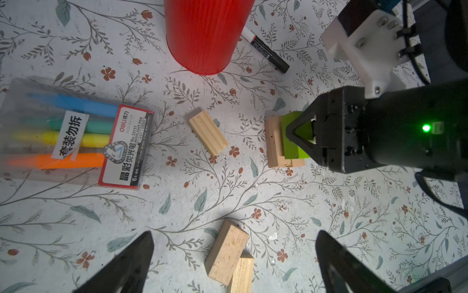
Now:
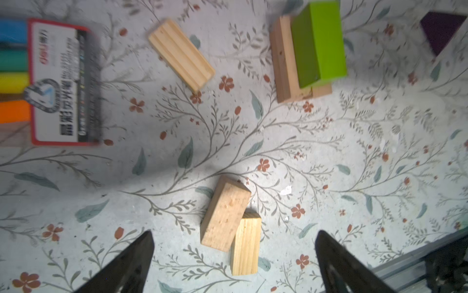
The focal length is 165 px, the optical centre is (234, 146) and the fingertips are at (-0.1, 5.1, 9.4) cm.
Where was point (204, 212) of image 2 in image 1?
[209, 251]
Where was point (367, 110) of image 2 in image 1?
[330, 177]
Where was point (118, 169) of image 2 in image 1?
[149, 208]
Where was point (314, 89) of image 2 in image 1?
[293, 161]
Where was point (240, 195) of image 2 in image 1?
[241, 236]
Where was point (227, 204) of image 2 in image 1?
[230, 243]
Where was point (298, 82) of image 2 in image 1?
[282, 156]
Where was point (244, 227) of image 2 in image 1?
[240, 265]
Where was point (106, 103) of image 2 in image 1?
[150, 158]
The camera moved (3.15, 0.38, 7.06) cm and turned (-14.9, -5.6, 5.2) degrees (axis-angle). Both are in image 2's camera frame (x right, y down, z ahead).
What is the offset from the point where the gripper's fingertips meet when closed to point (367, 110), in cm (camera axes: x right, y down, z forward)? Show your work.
Same point in image 1: (330, 177)
Lens distortion: small
With the camera's turn undone = (330, 177) rotated by (14.9, 5.6, -5.2) degrees = (353, 124)
Shift in x = 353 - 367 = -14 px
Pixels from centre = 353 - 234 = 119 px
Depth = (focal length × move right - pixels from centre × move ahead) / shift = (165 × 3.15 - 119 × 7.06) / (-14) = (519.75 - 840.14) / (-14) = -320.39 / (-14) = 22.9 cm
Right of the camera ≈ 18.5 cm
Down from the camera ≈ -4.7 cm
From the fingertips = (right, down, depth) - fingertips = (18.5, -4.7, 22.9) - (-0.1, 5.1, 9.4) = (18.6, -9.8, 13.5) cm
Between the fingers? no
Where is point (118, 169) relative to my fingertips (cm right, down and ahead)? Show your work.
Same point in image 1: (149, 208)
Lens distortion: small
With the camera's turn undone = (149, 208) rotated by (14.9, 5.6, -5.2) degrees = (176, 167)
Shift in x = 176 - 118 = 58 px
Pixels from centre = 176 - 234 = -58 px
Depth = (focal length × move right - pixels from centre × move ahead) / shift = (165 × 3.15 - (-58) × 7.06) / 58 = (519.75 - (-409.48)) / 58 = 929.23 / 58 = 16.0 cm
Right of the camera ≈ -11.3 cm
Down from the camera ≈ 2.0 cm
From the fingertips = (right, down, depth) - fingertips = (-11.3, 2.0, 16.0) - (-0.1, 5.1, 9.4) = (-11.2, -3.1, 6.6) cm
Between the fingers? no
